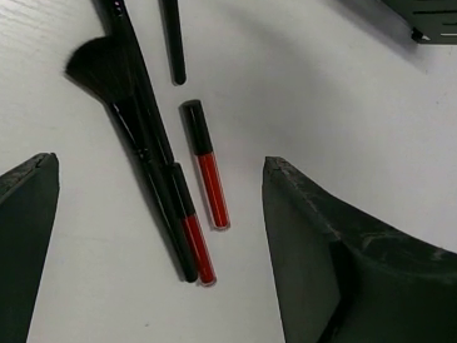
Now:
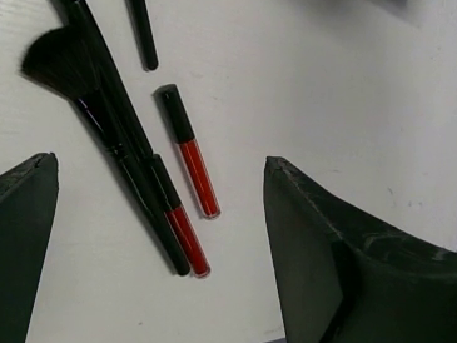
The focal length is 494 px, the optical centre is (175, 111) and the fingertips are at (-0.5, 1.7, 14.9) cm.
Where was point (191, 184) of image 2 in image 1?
[205, 195]
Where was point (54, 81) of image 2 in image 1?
[93, 84]
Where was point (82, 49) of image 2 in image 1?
[122, 57]
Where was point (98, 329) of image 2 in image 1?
[106, 326]
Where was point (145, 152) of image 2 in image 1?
[167, 159]
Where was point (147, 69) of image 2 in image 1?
[175, 83]
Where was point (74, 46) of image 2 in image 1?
[115, 53]
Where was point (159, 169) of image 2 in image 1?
[178, 177]
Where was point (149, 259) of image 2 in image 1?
[160, 263]
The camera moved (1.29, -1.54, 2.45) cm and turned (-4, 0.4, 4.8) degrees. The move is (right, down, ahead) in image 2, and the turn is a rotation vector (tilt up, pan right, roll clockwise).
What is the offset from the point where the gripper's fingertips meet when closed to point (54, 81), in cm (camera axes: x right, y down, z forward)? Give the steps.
Same point in image 1: (93, 84)
Lens distortion: small
Corrected for the turn = (93, 84) rotated by (4, -0.4, -4.8) degrees = (86, 56)
Shift in x = 86 - 54 = 32 px
Pixels from centre = 86 - 175 = -89 px
Depth = (focal length * move right - pixels from centre * move ahead) / shift = (494 * 1.29 - (-89) * 2.45) / 32 = (637.26 - (-218.05)) / 32 = 855.31 / 32 = 26.7 cm
Right of the camera = (x - centre x) * depth / focal length = (54 - 175) * 26.7 / 494 = -6.5 cm
Down from the camera = (y - centre y) * depth / focal length = (81 - 111) * 26.7 / 494 = -1.6 cm
Offset = (right, down, depth) - fingertips = (-6.5, -1.6, 26.7) - (-0.5, 1.7, 14.9) = (-6.0, -3.3, 11.8) cm
Would closing now pinch that exact spot? no
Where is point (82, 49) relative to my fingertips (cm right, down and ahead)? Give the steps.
Same point in image 1: (122, 57)
Lens distortion: small
Corrected for the turn = (122, 57) rotated by (4, -0.4, -4.8) degrees = (112, 27)
Shift in x = 112 - 82 = 30 px
Pixels from centre = 112 - 175 = -63 px
Depth = (focal length * move right - pixels from centre * move ahead) / shift = (494 * 1.29 - (-63) * 2.45) / 30 = (637.26 - (-154.35)) / 30 = 791.61 / 30 = 26.4 cm
Right of the camera = (x - centre x) * depth / focal length = (82 - 175) * 26.4 / 494 = -5.0 cm
Down from the camera = (y - centre y) * depth / focal length = (49 - 111) * 26.4 / 494 = -3.3 cm
Offset = (right, down, depth) - fingertips = (-5.0, -3.3, 26.4) - (-0.5, 1.7, 14.9) = (-4.5, -5.0, 11.5) cm
Would closing now pinch that exact spot? no
